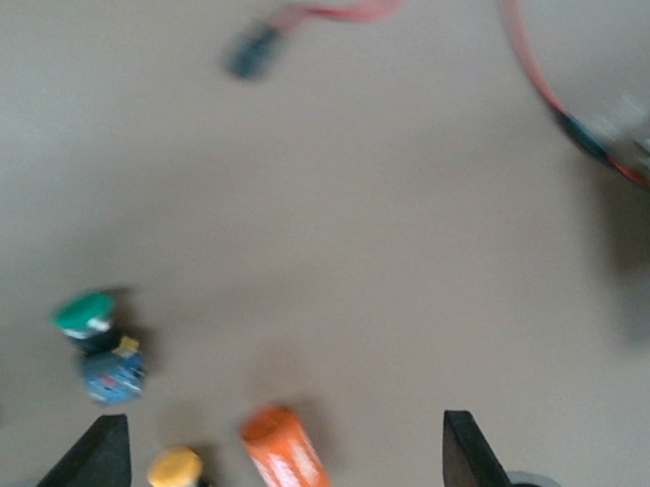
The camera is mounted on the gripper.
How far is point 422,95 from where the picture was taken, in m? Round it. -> 0.36m.
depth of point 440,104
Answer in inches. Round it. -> 14in.
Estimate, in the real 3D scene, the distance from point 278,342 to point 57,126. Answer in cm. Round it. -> 22cm.
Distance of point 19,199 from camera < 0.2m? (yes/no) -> No.
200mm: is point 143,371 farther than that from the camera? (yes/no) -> Yes.
